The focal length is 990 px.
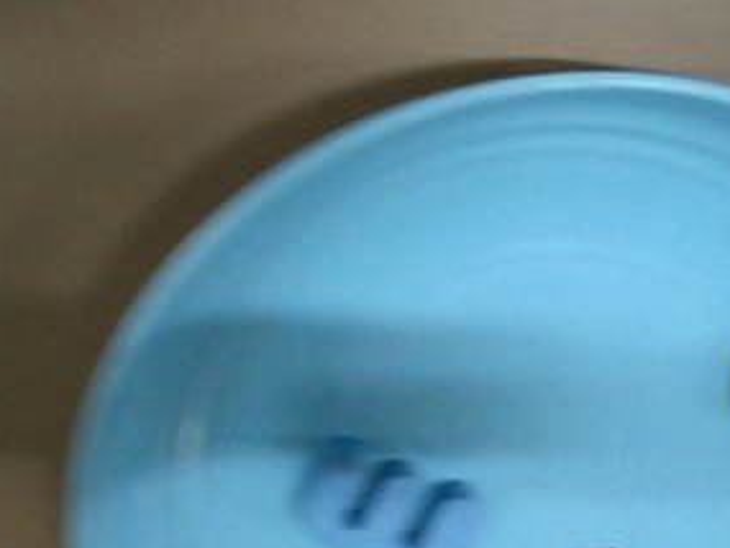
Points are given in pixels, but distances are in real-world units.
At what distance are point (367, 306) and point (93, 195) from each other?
60mm

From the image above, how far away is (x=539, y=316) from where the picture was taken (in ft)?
0.687

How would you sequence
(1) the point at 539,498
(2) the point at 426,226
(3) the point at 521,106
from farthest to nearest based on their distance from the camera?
1. (1) the point at 539,498
2. (2) the point at 426,226
3. (3) the point at 521,106

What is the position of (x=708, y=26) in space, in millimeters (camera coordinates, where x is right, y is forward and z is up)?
(67, 192, 48)

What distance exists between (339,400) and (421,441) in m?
0.021

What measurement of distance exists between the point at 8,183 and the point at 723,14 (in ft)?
0.476

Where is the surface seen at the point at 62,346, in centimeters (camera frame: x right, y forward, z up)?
(-6.4, 21.0, -1.5)

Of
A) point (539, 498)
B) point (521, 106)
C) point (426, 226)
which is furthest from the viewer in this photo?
point (539, 498)

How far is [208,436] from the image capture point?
212mm

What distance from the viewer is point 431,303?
207 mm

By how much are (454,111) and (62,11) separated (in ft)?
0.254

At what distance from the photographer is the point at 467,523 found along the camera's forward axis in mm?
222

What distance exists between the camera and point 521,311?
0.685 ft

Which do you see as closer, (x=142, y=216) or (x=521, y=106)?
(x=521, y=106)

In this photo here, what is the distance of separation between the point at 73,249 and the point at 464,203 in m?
0.080

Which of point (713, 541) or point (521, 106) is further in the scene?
point (713, 541)

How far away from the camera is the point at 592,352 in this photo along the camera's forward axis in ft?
0.699

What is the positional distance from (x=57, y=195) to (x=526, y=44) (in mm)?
98

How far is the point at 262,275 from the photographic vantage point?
0.195 metres

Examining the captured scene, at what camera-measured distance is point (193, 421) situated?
8.23 inches

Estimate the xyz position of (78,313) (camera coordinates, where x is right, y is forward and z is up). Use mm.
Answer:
(-60, 208, -8)

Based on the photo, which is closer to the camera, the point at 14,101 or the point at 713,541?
the point at 14,101

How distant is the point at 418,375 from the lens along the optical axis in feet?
0.698
